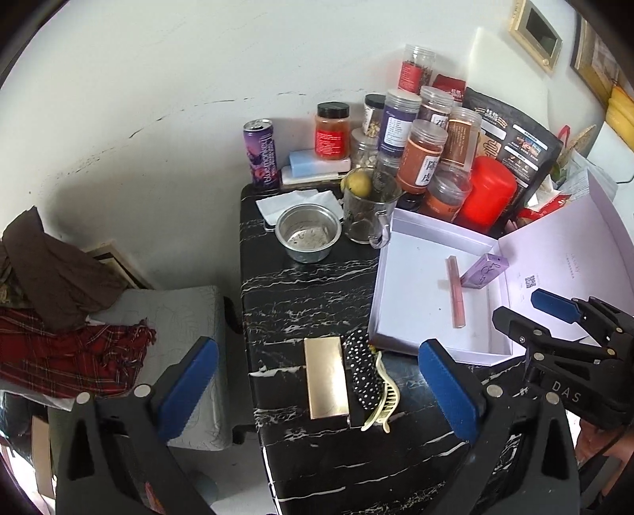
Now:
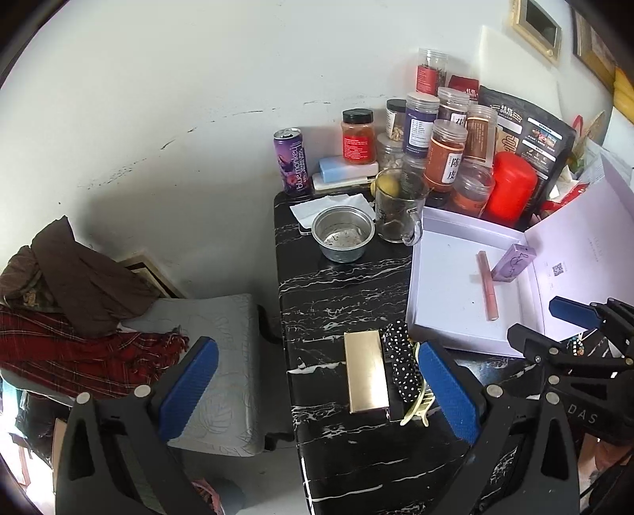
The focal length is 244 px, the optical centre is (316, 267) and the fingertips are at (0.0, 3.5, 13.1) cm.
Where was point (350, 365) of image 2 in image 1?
[310, 371]
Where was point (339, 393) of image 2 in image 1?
[300, 398]
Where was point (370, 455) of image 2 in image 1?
[332, 459]
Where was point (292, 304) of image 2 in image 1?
[254, 304]
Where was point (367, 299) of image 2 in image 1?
[330, 302]
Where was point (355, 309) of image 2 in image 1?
[317, 312]
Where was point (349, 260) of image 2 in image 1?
[313, 260]
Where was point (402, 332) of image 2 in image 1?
[363, 342]
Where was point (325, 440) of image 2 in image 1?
[287, 443]
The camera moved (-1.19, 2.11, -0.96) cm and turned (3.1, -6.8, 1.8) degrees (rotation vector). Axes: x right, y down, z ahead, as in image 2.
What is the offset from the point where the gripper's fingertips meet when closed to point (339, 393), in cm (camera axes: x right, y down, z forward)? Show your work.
Same point in image 1: (300, 398)
Lens distortion: large, but it mostly cancels out here
With the camera's turn undone = (300, 398) rotated by (-3.1, 6.8, -1.8) degrees = (333, 416)
Disparity in y = 416 - 393 = 23 px
Pixels from centre = 416 - 267 = 149 px
Depth = (focal length * move down - pixels from centre * move ahead) / disparity = (244 * 2.11 - 149 * (-0.96)) / 23 = (514.84 - (-143.04)) / 23 = 657.88 / 23 = 28.6 cm
Right of the camera ≈ 3.1 cm
Down from the camera ≈ 16.4 cm
Offset = (right, down, depth) - fingertips = (3.1, 16.4, 28.6) - (0.0, 3.5, 13.1) = (3.1, 12.9, 15.5) cm
Would closing now pinch that exact spot? no
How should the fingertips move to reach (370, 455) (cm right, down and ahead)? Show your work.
Same point in image 1: (332, 459)
Lens distortion: too large to triangulate
Estimated depth ≈ 23.0 cm
Right of the camera ≈ 6.7 cm
Down from the camera ≈ 23.3 cm
Offset = (right, down, depth) - fingertips = (6.7, 23.3, 23.0) - (0.0, 3.5, 13.1) = (6.7, 19.8, 9.9) cm
Would closing now pinch that exact spot? no
